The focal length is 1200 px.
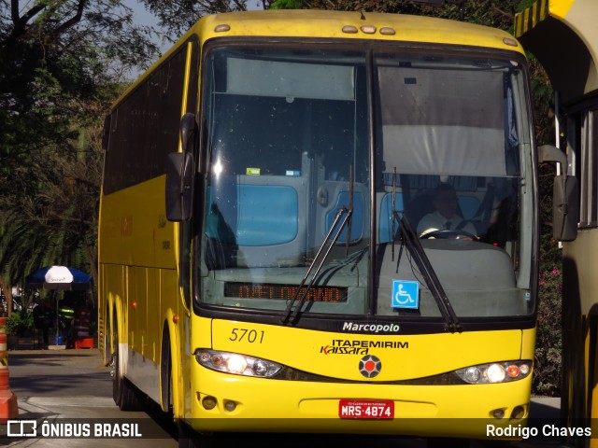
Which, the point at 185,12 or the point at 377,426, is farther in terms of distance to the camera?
the point at 185,12

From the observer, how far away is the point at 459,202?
353 inches

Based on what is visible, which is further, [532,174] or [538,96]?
[538,96]

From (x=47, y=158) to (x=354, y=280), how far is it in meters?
30.9

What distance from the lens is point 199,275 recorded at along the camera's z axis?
8734mm

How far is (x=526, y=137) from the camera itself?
9188mm

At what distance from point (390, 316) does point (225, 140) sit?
5.88 ft

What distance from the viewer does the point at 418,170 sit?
8.94 meters

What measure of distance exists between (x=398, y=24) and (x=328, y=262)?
215 cm

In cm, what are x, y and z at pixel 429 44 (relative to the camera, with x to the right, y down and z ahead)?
(101, -140, 933)

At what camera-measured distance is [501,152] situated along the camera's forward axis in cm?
914

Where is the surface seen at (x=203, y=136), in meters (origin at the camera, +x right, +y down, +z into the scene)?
(-0.71, -0.65, 8.91)

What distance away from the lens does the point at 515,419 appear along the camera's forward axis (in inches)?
343

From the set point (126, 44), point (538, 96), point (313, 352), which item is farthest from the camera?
point (126, 44)

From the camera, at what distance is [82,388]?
18062 mm

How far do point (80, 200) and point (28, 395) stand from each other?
3121 centimetres

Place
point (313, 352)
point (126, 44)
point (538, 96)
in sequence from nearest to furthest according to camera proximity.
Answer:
1. point (313, 352)
2. point (538, 96)
3. point (126, 44)

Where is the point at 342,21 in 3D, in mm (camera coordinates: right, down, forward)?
(341, -1597, 9430)

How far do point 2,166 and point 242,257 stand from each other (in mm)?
19096

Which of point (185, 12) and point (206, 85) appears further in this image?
point (185, 12)

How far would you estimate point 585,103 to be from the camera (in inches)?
444

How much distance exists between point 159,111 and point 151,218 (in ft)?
3.36

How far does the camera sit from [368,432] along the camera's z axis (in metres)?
8.68
